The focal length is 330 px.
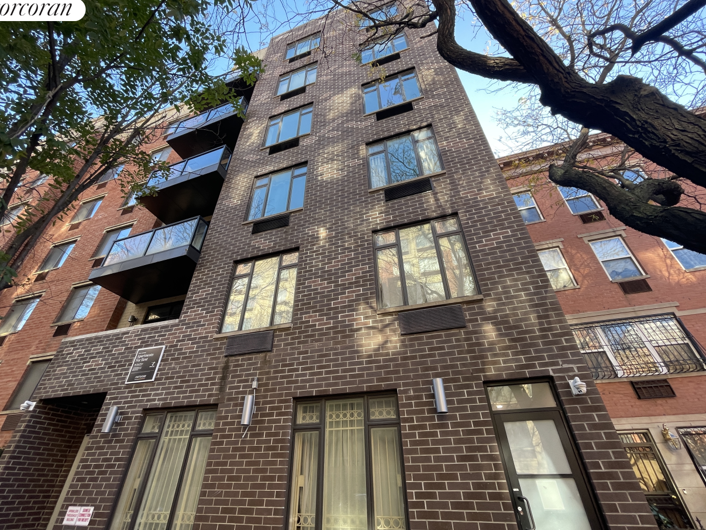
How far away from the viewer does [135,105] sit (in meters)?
7.52

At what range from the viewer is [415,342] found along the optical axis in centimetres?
608

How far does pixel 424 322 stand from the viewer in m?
6.20

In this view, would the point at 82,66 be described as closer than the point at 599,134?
Yes

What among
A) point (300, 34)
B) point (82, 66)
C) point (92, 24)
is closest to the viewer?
point (92, 24)

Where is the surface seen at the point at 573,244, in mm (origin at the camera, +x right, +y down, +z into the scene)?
(8467, -778, 12857)

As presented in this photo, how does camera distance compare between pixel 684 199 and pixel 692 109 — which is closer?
pixel 692 109

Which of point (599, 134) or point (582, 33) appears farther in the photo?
point (599, 134)

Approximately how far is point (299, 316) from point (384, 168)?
15.7ft

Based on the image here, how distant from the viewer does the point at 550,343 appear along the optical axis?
17.7 ft

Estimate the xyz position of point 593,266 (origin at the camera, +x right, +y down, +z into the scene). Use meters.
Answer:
(8.66, 0.05, 12.08)

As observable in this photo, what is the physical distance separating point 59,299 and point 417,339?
1519cm

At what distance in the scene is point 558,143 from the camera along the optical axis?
11.3 metres

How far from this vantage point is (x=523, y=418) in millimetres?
5091

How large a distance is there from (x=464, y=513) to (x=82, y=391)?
8.91 meters

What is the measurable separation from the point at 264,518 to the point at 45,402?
23.7ft

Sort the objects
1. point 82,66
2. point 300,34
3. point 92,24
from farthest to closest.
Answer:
point 300,34 > point 82,66 > point 92,24

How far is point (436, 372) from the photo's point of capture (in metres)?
5.66

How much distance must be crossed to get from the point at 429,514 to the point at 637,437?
8.43 metres

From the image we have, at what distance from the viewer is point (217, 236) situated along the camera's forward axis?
9766mm

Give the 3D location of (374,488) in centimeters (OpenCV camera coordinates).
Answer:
(33, 357, 522)

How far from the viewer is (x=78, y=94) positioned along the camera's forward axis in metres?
6.89

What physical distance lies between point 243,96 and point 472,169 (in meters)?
12.5
